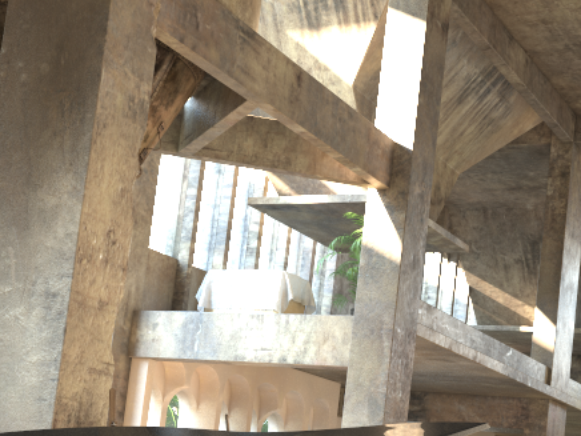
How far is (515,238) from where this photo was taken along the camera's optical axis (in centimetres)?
2789

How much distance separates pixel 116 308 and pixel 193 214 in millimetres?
9771

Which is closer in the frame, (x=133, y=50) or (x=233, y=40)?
(x=133, y=50)

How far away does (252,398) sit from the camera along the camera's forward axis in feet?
66.0

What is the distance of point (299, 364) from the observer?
16231 millimetres

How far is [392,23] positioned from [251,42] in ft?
13.4

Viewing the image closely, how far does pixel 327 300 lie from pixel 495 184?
5.22 m

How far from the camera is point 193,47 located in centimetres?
1201

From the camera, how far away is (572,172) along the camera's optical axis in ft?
73.7

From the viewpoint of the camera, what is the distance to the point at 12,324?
9.21 m

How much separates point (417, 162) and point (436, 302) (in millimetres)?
12057

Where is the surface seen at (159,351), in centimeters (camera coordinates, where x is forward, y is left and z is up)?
(1748, 195, -199)

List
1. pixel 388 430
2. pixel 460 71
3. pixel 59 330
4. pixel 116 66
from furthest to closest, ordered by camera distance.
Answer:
pixel 460 71
pixel 116 66
pixel 59 330
pixel 388 430

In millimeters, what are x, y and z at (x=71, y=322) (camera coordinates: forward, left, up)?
(8985, 1661, -796)

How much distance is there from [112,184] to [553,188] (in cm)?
1450

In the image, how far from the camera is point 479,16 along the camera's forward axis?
18324 millimetres

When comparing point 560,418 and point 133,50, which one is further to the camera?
point 560,418

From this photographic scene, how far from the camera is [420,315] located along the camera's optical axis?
1656 centimetres

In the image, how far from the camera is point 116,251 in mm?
9482

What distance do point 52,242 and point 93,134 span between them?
0.89 metres

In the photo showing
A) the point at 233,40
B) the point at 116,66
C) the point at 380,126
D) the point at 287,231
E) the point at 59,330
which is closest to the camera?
the point at 59,330

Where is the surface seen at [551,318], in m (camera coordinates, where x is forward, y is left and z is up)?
(21.77, -4.90, -1.86)

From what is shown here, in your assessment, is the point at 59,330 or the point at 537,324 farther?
the point at 537,324
